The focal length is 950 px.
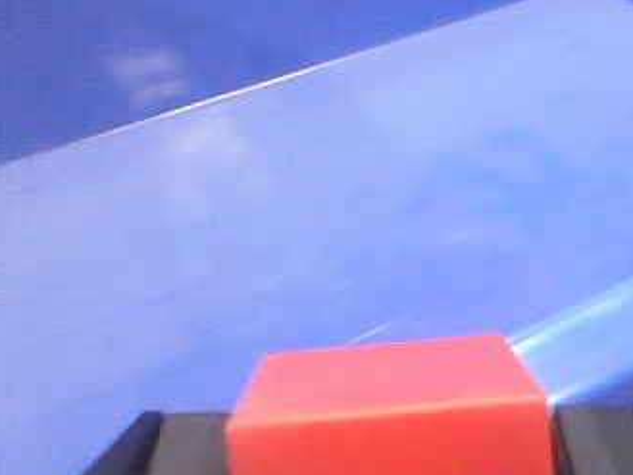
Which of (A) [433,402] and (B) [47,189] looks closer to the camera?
(A) [433,402]

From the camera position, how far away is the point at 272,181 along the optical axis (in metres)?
0.45

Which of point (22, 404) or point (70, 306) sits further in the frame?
point (70, 306)

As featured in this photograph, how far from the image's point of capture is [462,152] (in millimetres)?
453

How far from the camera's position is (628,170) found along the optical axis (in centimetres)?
43.6

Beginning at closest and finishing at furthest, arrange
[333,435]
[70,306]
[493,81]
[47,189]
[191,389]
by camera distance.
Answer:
[333,435]
[191,389]
[70,306]
[47,189]
[493,81]

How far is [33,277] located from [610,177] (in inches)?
10.17

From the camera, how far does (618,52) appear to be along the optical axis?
19.90 inches

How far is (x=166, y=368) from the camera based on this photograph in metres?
0.37

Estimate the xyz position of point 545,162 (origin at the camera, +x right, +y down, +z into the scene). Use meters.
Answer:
(0.108, -0.035, 0.443)

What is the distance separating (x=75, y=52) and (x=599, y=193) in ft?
0.81

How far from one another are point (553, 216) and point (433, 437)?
13.10 inches

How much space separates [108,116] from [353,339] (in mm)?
181

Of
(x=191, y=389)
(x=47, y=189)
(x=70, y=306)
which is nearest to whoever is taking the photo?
(x=191, y=389)

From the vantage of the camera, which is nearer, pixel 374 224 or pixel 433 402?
pixel 433 402

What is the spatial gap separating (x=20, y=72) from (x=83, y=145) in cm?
4.7

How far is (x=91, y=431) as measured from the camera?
352 mm

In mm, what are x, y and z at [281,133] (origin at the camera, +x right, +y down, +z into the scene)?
(-17, -51, 470)

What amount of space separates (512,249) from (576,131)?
91 millimetres

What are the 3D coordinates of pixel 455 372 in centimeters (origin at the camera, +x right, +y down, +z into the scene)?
(1.7, 1.7, 11.5)

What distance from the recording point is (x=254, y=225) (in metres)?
0.42

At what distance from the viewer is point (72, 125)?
468mm

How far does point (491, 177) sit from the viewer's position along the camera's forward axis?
43.9cm
